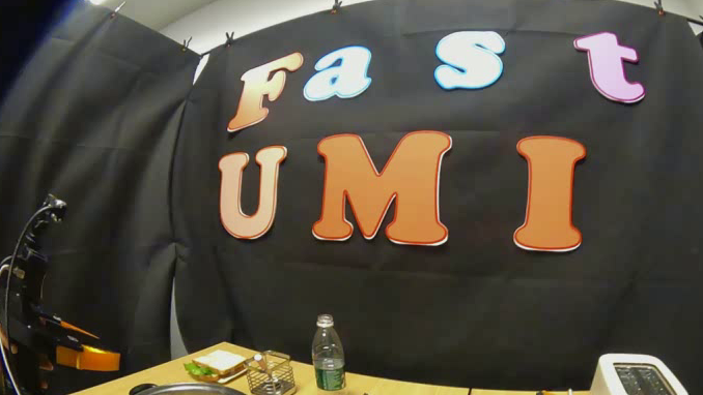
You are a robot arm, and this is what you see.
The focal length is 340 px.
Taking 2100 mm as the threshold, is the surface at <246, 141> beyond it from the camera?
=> no
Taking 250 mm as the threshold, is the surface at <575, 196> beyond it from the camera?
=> yes
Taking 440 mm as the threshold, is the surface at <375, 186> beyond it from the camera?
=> yes
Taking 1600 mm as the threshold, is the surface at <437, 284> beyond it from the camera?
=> no
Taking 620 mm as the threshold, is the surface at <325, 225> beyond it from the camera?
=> yes
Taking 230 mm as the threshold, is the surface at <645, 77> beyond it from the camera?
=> yes
